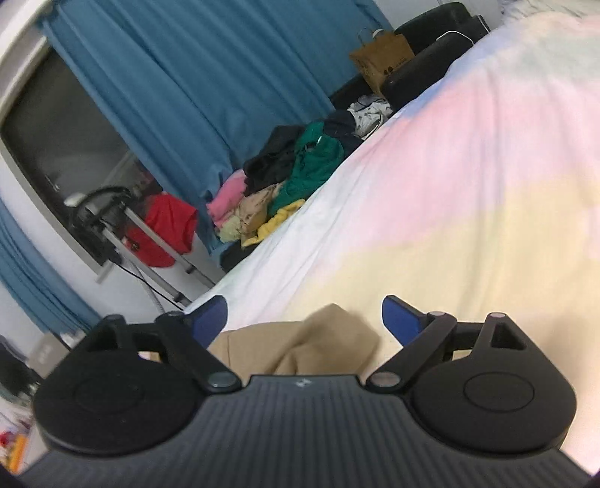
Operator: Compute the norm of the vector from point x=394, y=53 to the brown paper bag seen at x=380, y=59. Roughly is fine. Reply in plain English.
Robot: Estimated: 8 centimeters.
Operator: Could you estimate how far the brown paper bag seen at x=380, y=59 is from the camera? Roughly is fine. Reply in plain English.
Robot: Estimated at 112 centimeters.
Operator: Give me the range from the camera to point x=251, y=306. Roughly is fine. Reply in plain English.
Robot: It's about 40 centimeters away.
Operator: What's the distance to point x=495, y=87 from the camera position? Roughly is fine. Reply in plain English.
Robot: 36 centimeters, roughly.
